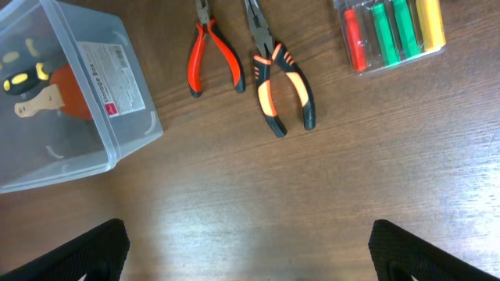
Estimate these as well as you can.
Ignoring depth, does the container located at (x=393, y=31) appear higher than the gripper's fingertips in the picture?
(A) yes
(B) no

A

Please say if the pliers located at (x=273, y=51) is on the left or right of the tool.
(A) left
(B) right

B

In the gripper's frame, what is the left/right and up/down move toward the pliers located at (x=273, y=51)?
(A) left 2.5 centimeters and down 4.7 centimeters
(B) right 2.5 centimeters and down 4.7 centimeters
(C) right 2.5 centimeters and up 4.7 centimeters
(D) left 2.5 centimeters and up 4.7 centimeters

C

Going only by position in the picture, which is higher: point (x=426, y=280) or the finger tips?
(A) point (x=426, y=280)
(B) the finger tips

B

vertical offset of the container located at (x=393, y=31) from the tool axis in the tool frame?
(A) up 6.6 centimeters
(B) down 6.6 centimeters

A

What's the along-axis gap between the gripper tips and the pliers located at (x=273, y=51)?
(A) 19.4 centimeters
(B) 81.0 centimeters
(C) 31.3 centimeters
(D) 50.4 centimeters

A

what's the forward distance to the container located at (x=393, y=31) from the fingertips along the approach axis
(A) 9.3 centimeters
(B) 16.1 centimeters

B

